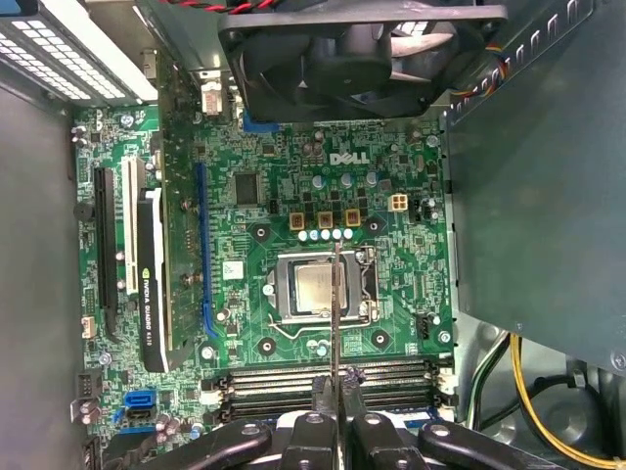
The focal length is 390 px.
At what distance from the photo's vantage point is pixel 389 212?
26.1 cm

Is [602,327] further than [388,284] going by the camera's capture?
No

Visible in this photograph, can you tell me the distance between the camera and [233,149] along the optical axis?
25.8cm

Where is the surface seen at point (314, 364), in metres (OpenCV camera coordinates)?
(0.002, 0.082, 0.255)

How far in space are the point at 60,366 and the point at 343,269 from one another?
0.598 feet

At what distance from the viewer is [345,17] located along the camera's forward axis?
0.382 feet

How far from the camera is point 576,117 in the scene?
147 millimetres

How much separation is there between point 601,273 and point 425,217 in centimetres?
12.7

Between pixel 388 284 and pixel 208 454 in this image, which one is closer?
pixel 208 454

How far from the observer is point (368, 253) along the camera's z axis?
0.256 meters

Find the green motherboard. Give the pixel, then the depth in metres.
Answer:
[294, 176], 0.259 metres

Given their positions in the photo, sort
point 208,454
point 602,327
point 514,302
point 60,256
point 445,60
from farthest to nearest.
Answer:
point 60,256 → point 514,302 → point 445,60 → point 602,327 → point 208,454

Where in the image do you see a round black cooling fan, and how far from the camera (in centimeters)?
(362, 50), 14.6 centimeters

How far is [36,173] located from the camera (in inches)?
8.65

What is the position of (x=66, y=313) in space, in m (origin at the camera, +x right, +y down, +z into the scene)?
(-0.153, 0.046, 0.239)

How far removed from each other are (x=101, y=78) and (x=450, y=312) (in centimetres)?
25.8

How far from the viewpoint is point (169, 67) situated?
0.200 metres

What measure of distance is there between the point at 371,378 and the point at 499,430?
0.341 ft

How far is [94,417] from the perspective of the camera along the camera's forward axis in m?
0.243
